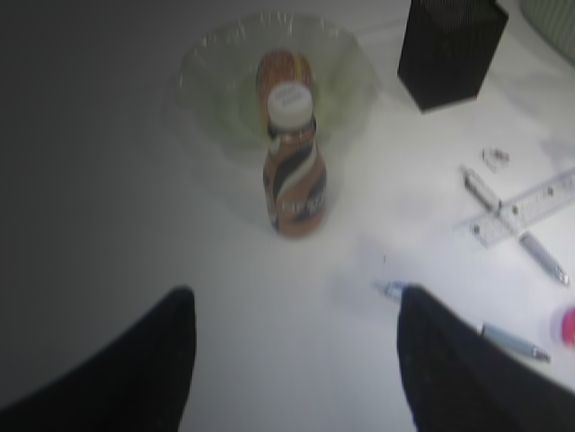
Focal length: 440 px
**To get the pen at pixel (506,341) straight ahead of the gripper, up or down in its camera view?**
Needs to go down.

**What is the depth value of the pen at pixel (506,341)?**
That's 14.5 in.

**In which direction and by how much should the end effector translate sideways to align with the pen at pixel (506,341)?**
7.0 in right, approximately.

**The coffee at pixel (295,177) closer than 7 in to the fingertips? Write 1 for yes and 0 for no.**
0

